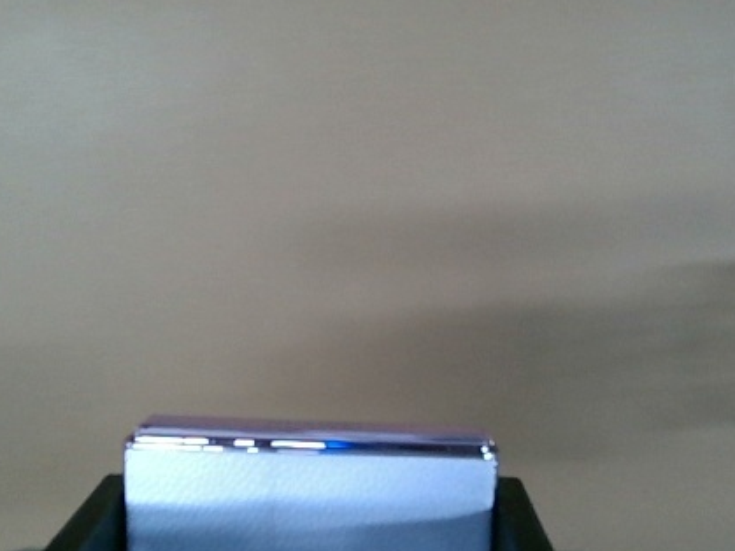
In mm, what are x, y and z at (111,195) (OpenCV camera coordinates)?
(-138, -43, 364)

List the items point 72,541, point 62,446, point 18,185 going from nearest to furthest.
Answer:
point 72,541
point 18,185
point 62,446

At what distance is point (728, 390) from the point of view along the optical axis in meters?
0.416

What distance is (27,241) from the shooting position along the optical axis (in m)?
0.365

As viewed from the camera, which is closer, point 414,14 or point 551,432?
point 414,14

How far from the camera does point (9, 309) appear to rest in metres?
0.371

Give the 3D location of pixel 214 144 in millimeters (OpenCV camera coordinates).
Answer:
(-82, -71, 364)

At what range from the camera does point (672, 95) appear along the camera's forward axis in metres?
0.378

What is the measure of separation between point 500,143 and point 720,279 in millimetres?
157

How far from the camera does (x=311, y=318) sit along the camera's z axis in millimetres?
386

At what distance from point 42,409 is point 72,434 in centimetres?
2.2

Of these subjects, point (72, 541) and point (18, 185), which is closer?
point (72, 541)

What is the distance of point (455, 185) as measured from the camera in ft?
1.241

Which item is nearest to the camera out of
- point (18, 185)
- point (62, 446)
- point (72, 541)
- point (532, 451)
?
point (72, 541)

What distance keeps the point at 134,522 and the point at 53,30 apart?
298 millimetres

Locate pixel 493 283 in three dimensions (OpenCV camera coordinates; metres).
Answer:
(0.072, 0.004, 0.391)

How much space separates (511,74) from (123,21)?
0.683 feet

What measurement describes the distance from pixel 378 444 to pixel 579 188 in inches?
11.33

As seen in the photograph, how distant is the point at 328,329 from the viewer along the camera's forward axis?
388 mm

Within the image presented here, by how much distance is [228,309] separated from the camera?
38.1cm

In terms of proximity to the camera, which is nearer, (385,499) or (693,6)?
(385,499)

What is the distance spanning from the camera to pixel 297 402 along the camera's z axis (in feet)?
1.295

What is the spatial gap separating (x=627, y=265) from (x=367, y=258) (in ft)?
0.498
